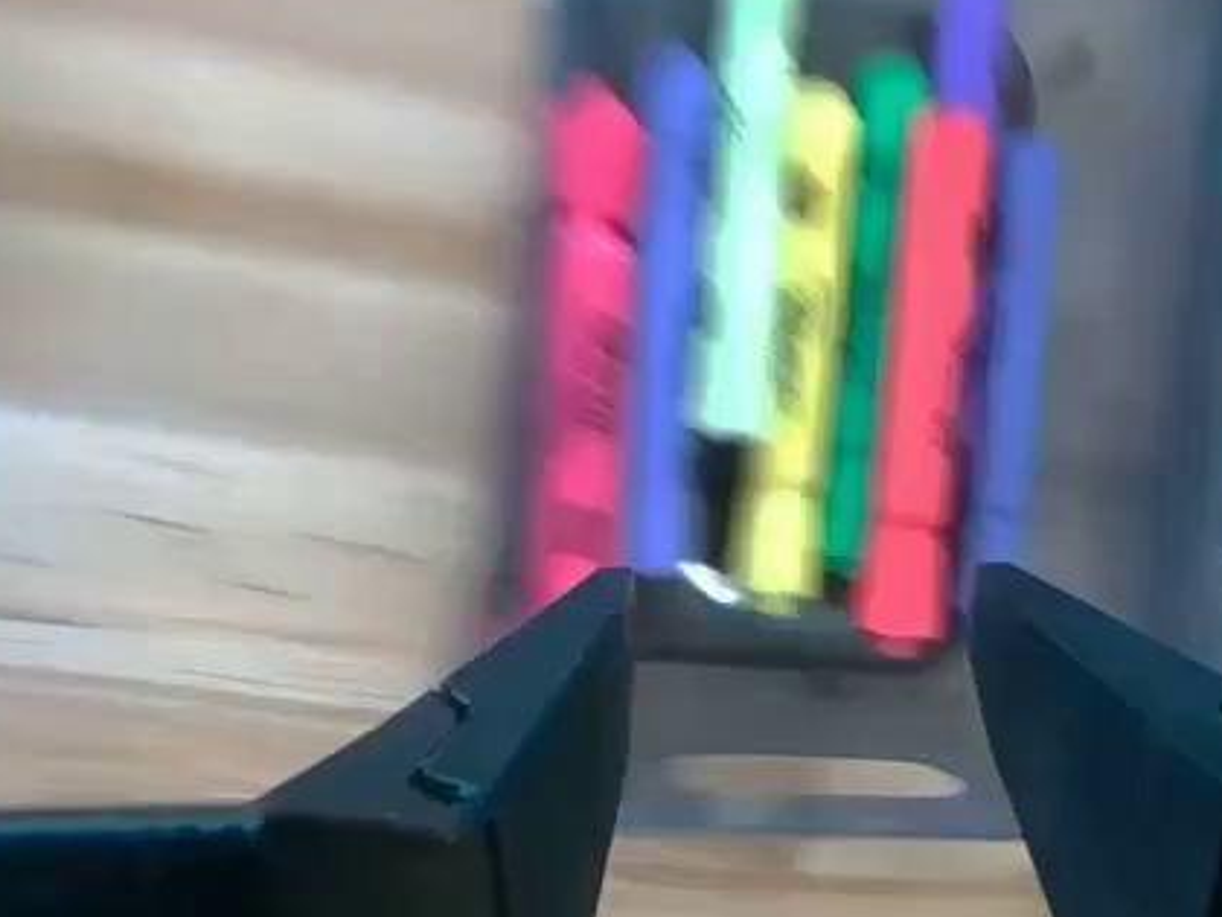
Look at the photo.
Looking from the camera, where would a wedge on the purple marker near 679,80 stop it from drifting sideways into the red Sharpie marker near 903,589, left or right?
right
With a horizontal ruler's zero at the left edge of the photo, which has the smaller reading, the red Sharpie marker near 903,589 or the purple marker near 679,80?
the purple marker
